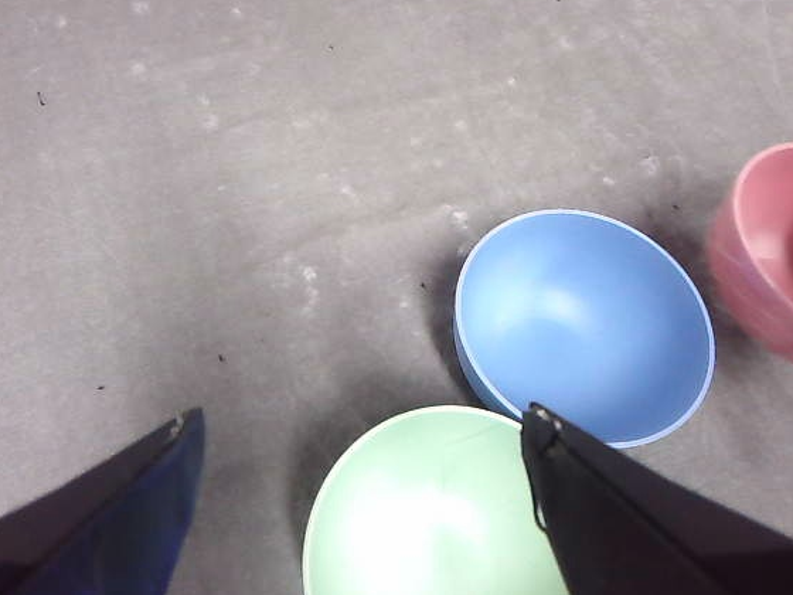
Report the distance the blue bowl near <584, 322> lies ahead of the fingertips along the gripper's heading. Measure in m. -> 0.293 meters
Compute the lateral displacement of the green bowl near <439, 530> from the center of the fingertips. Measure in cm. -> right 4.3 centimeters
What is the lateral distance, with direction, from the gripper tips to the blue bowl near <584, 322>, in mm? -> right 150 millimeters
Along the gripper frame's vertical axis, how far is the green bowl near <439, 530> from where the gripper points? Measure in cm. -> down 18.5 centimeters
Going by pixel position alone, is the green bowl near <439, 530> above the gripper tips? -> no
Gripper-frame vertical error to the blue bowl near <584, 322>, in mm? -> down 99 millimeters
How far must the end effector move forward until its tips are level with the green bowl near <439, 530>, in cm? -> 18.7 centimeters
